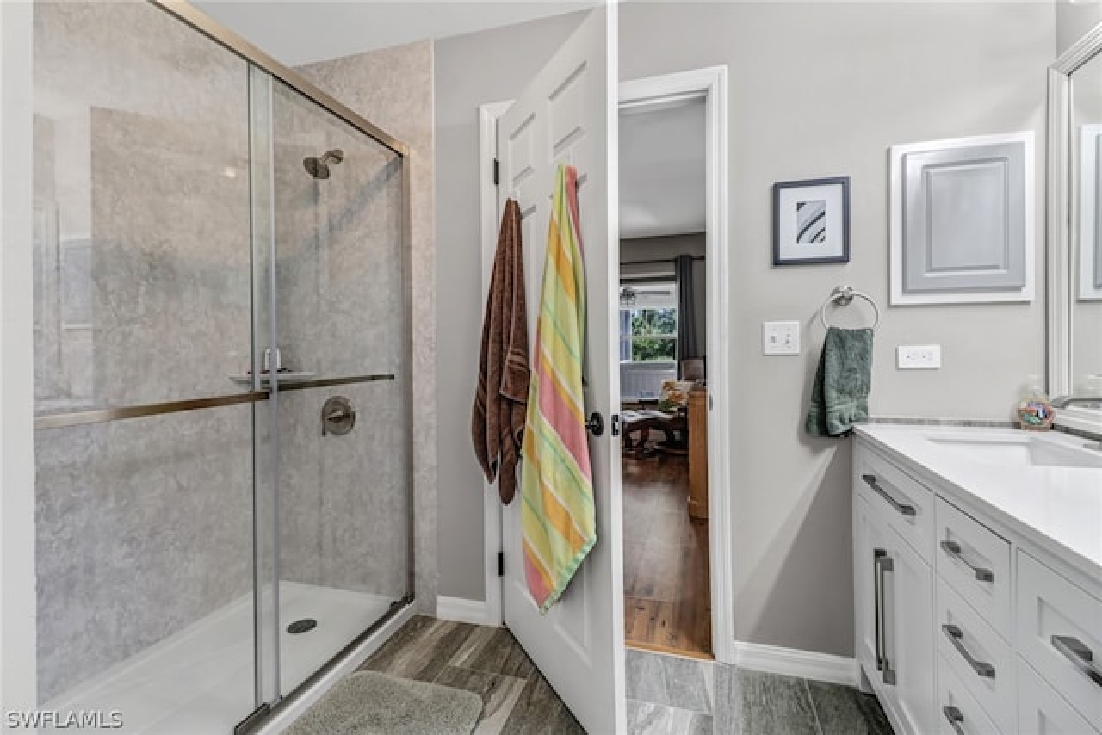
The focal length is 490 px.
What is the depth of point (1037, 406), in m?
1.530
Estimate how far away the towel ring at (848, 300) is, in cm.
167.6
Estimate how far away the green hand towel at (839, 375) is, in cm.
164.1
